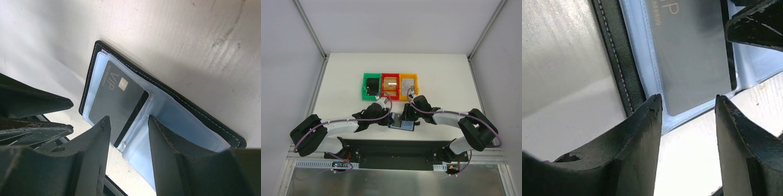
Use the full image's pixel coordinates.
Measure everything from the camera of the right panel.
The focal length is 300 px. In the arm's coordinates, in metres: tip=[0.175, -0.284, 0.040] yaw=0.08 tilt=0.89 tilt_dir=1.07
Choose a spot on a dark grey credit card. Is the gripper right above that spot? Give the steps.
Dark grey credit card: at (689, 32)
Going straight down, the gripper lands at: (662, 89)
Offset right in the picture ~ 0.019 m
Offset up in the picture ~ 0.032 m
Picture right, in the arm's axes = (cos(yaw), sin(yaw)) = (cos(0.08), sin(0.08)) = (0.997, 0.080)
Picture up, in the arm's axes = (-sin(yaw), cos(yaw)) = (-0.080, 0.997)
Move = offset right * picture right + offset up * picture up = 0.019 * (0.997, 0.080) + 0.032 * (-0.080, 0.997) = (0.016, 0.033) m
New position = tip + move = (0.175, -0.284) + (0.016, 0.033) = (0.191, -0.251) m
Length of the move = sqrt(0.016**2 + 0.033**2) = 0.037 m
Lined up (within 0.02 m)? 0.037 >= 0.02, so no
